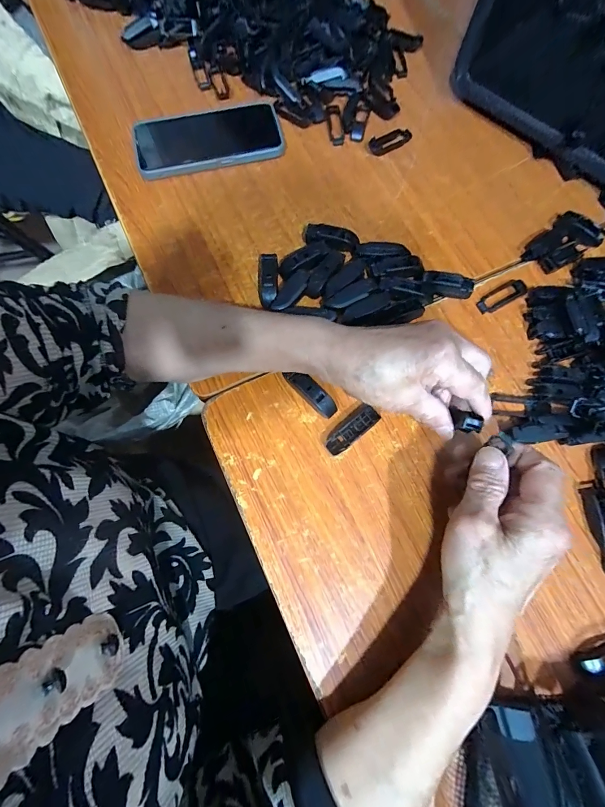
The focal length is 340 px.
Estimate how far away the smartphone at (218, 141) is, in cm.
39.2
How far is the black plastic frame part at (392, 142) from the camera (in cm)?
40.3
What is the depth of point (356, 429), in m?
0.30
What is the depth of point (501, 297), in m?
0.34
